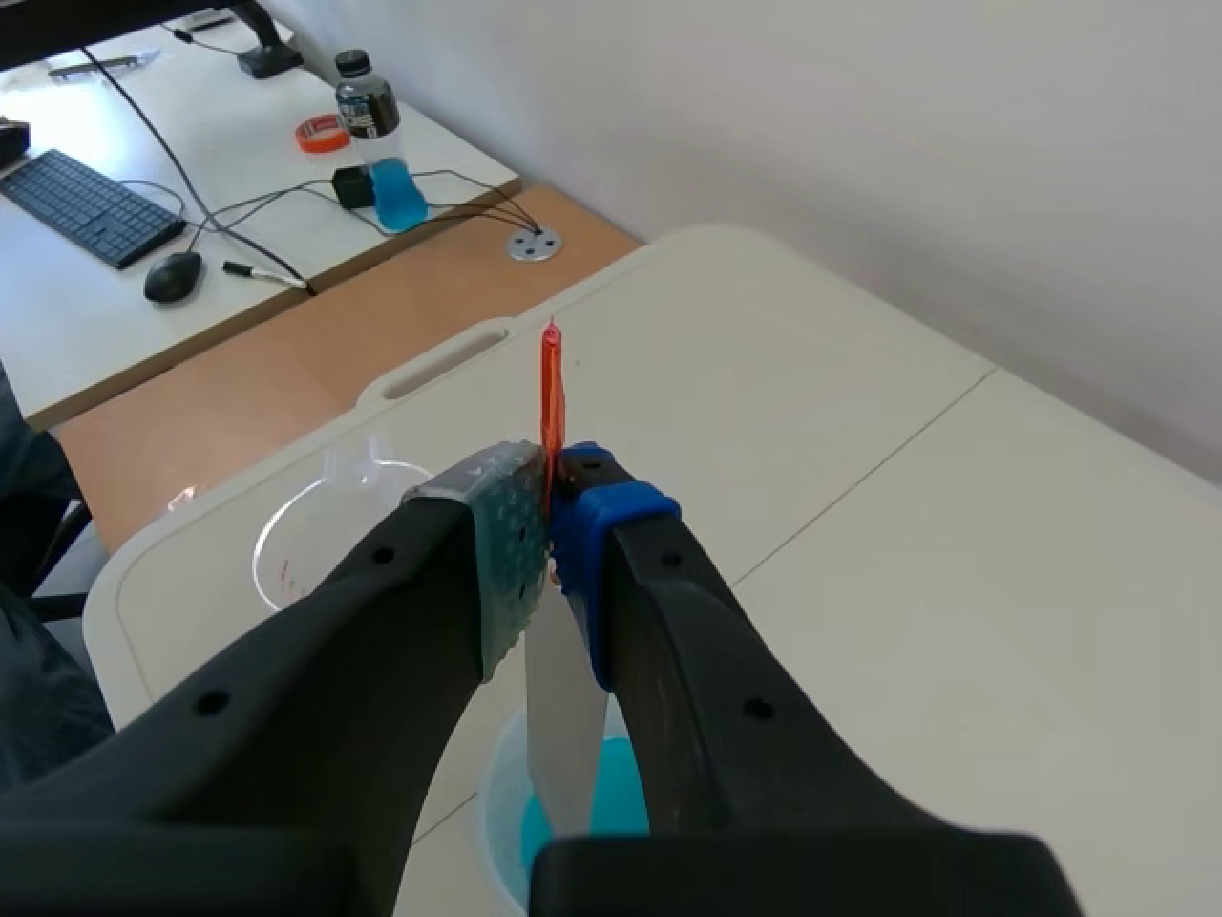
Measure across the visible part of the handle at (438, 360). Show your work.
Actual span ≈ 12.7 cm
Endpoints: (360, 404), (508, 321)
Span in pixels = √((508 - 360)² + (404 - 321)²) = 170 px
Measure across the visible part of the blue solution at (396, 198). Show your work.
Actual span ≈ 9.4 cm
Endpoints: (378, 162), (411, 229)
Span in pixels = √((411 - 378)² + (229 - 162)²) = 75 px
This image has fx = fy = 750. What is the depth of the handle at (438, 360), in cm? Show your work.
Depth = focal length · actual span / span in pixels = 750 · 12.7 / 170 = 56.0 cm
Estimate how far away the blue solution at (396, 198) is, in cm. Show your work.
Depth = focal length · actual span / span in pixels = 750 · 9.4 / 75 = 94.0 cm
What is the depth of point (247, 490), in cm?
47.7
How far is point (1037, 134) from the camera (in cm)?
52.8
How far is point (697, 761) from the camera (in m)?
0.063
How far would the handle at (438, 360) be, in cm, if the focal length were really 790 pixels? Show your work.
Depth = focal length · actual span / span in pixels = 790 · 12.7 / 170 = 59.0 cm
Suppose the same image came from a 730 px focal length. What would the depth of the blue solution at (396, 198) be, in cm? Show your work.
Depth = focal length · actual span / span in pixels = 730 · 9.4 / 75 = 91.5 cm
